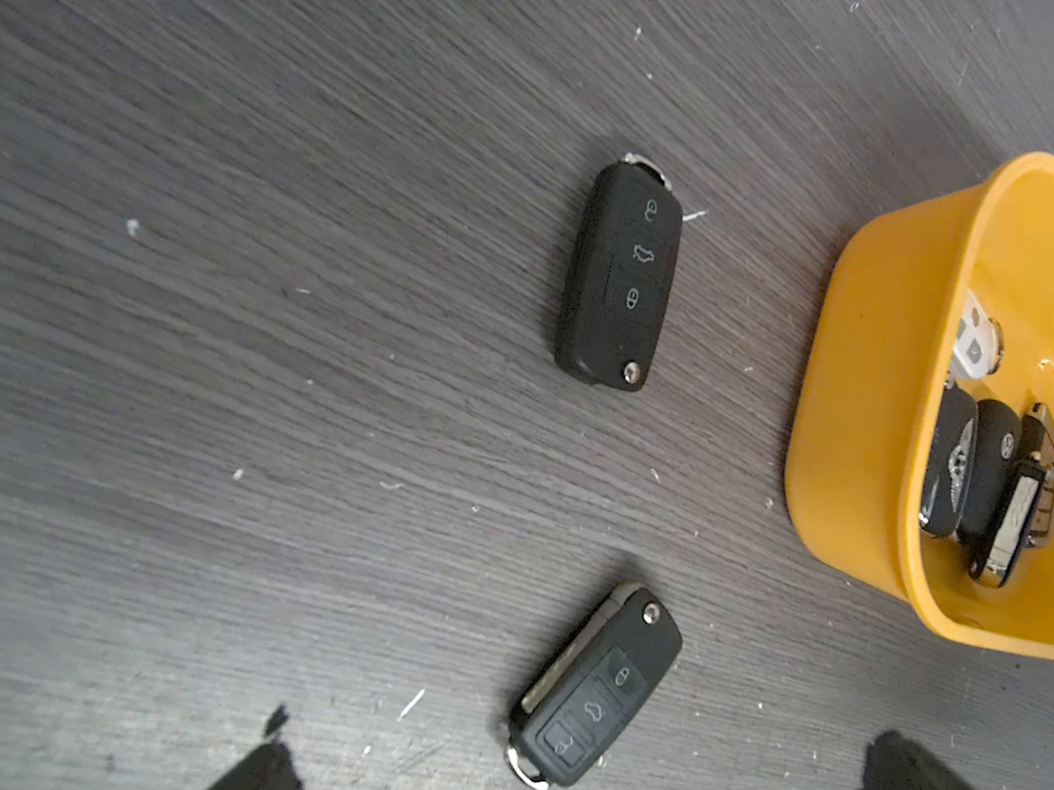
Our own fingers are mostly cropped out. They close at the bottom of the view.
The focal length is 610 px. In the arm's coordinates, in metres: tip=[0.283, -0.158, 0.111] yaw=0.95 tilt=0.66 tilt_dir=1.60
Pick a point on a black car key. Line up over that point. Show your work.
Black car key: at (587, 694)
Spot straight below the gripper: (400, 597)
Offset right in the image ≈ 0.054 m
Offset up in the image ≈ -0.035 m
Image right, in the arm's axes = (cos(yaw), sin(yaw)) = (cos(0.95), sin(0.95)) = (0.582, 0.813)
Image up, in the arm's axes = (-sin(yaw), cos(yaw)) = (-0.813, 0.582)
Move = offset right × image right + offset up × image up = 0.054 × (0.582, 0.813) + (-0.035) × (-0.813, 0.582) = (0.060, 0.024) m
Goal = tip + move = (0.283, -0.158) + (0.060, 0.024) = (0.343, -0.134) m
Length of the move = √(0.060² + 0.024²) = 0.065 m
Already lined up (within 0.02 m)? 0.065 ≥ 0.02, so no
